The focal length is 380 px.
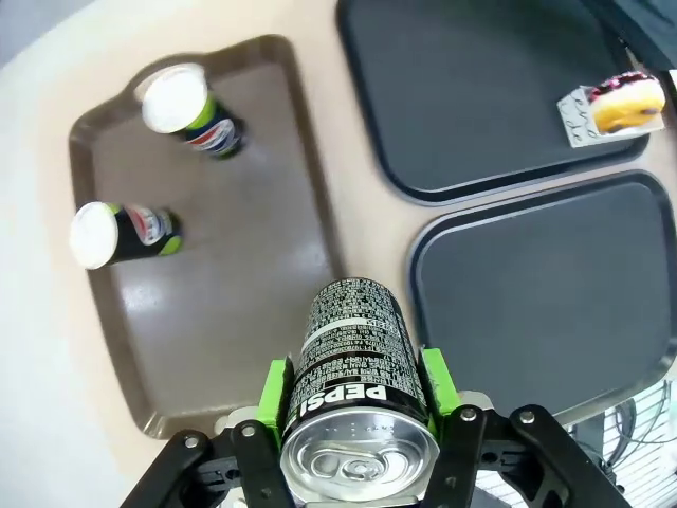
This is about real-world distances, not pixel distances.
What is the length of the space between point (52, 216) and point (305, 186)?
1.103 ft

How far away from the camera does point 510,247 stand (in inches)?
14.15

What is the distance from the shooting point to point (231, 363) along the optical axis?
1.269ft

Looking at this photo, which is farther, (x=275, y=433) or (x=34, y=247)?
(x=34, y=247)

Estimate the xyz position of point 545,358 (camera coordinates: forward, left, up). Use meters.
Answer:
(0.371, -0.217, -0.092)

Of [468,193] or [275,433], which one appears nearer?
[275,433]

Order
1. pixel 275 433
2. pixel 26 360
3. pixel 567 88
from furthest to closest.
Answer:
1. pixel 26 360
2. pixel 567 88
3. pixel 275 433

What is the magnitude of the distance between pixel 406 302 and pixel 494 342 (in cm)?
10.3

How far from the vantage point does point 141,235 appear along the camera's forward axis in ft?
0.950

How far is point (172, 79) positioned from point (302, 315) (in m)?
0.247

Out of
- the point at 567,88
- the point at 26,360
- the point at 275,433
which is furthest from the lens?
the point at 26,360

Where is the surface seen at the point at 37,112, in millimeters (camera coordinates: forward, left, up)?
(367, 425, 221)

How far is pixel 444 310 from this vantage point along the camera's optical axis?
14.55 inches

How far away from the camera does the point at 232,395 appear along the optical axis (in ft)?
1.282

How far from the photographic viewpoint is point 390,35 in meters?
0.340

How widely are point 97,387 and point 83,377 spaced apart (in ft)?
0.089

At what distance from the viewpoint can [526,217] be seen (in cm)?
35.5

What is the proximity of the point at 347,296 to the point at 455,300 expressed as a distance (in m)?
0.229

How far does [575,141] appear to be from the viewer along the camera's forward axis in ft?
1.092

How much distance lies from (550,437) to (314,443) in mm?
65

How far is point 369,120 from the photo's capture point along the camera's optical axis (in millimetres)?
351

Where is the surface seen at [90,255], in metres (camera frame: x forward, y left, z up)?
(0.260, 0.206, 0.015)

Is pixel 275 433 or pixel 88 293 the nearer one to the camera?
pixel 275 433
